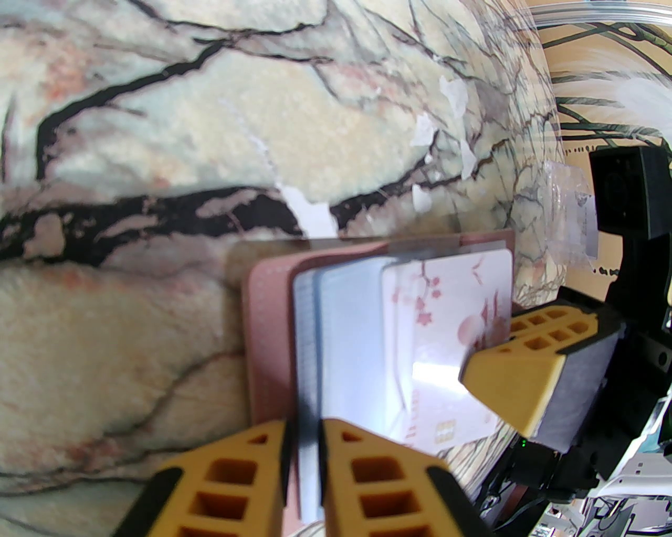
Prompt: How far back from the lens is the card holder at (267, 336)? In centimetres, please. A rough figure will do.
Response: 9 centimetres

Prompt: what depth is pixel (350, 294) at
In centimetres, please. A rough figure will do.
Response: 10 centimetres

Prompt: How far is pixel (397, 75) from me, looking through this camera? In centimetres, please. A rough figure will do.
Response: 12 centimetres

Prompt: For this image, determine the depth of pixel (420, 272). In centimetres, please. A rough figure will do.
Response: 11 centimetres

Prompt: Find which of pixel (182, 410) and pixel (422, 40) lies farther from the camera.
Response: pixel (422, 40)

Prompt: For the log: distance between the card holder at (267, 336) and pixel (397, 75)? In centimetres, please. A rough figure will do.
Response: 11 centimetres

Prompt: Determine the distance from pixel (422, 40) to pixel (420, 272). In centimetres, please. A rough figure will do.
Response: 11 centimetres

